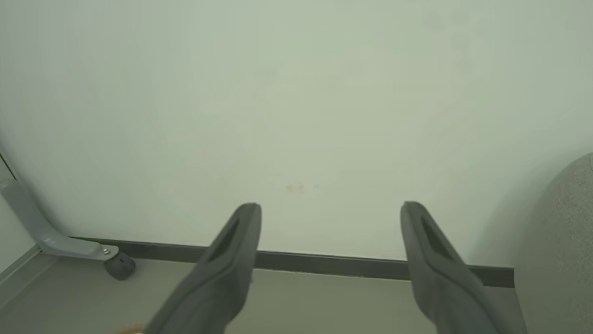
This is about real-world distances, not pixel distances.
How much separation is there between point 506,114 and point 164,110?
1.731 ft

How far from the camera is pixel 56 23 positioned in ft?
1.972

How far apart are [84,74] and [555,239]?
734 mm

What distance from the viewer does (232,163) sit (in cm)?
63.3

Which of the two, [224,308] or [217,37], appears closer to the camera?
[224,308]

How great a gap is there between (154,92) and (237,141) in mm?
150

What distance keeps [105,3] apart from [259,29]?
23.5 centimetres

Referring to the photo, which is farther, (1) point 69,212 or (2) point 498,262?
(1) point 69,212

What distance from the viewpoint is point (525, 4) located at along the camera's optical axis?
1.261 ft

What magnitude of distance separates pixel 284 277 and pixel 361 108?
1.261 feet

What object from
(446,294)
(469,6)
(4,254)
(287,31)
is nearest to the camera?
(446,294)

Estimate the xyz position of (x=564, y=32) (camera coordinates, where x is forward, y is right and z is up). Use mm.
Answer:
(382, 311, 160)

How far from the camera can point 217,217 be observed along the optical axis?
2.339 ft

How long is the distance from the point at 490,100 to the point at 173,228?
0.643 meters

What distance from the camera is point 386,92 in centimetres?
48.9

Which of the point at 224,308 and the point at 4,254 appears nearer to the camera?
the point at 224,308

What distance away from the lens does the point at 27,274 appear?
2.678 ft

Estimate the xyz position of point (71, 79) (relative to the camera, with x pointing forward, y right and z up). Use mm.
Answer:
(648, -375, 145)

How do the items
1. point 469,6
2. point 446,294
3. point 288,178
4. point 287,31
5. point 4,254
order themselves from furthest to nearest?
point 4,254 → point 288,178 → point 287,31 → point 469,6 → point 446,294

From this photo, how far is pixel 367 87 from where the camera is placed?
49.4 centimetres

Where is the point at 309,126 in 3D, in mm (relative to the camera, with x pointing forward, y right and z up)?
(553, 20, 61)

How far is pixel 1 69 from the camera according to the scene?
26.90 inches

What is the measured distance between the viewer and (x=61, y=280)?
0.826 m
